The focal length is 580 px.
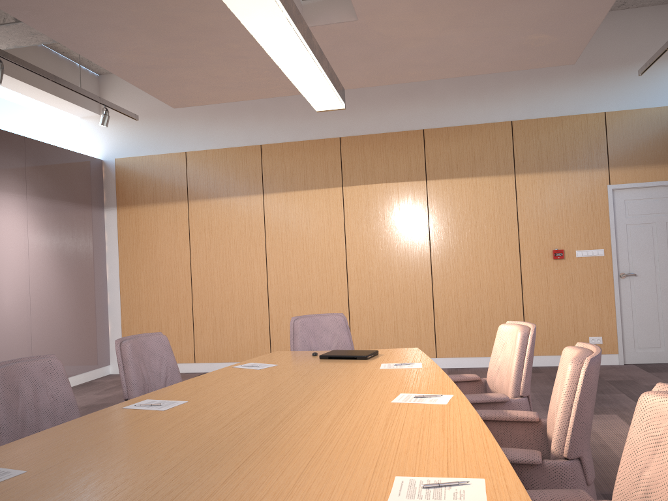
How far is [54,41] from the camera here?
19.2 ft

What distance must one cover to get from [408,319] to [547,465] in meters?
5.34

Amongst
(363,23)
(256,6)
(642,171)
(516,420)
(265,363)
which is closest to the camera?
(256,6)

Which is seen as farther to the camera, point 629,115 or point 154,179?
point 154,179

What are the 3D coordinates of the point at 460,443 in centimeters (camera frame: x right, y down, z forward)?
(39, 60, 180)

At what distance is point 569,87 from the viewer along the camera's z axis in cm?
708

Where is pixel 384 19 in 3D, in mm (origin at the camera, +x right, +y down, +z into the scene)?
(366, -1668, 4185)

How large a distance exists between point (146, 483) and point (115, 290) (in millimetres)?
7047

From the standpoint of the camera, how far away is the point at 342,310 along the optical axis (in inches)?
297

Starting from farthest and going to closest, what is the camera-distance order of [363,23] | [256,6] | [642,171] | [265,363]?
1. [642,171]
2. [363,23]
3. [265,363]
4. [256,6]

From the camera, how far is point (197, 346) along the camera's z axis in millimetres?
7907

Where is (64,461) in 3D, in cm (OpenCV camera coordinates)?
(-85, 67, 183)

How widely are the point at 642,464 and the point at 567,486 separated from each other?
1.82 ft

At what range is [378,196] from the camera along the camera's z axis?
748 cm

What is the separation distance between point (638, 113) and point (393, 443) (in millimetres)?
6537

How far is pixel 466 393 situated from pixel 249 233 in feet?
15.8

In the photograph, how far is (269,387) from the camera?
9.34ft

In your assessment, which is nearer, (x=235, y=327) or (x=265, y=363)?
(x=265, y=363)

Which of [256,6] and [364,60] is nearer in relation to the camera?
[256,6]

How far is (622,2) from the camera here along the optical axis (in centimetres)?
679

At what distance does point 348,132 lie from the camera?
758cm

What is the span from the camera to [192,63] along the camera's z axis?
4.85 meters

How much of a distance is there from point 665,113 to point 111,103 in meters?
6.35
